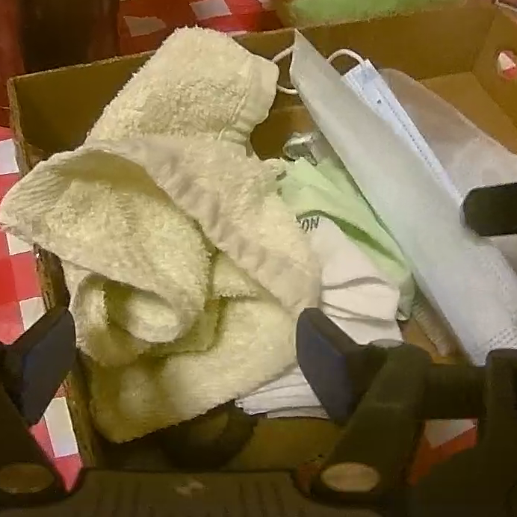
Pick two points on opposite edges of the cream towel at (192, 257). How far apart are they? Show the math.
Real size ≈ 13.7 cm
Edge pixels: (115, 98), (255, 387)
Size in the image = √((255 − 115)² + (387 − 98)²) = 321 px
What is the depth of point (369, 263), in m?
0.205
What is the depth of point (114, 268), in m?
0.183
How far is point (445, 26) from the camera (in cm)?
34.0
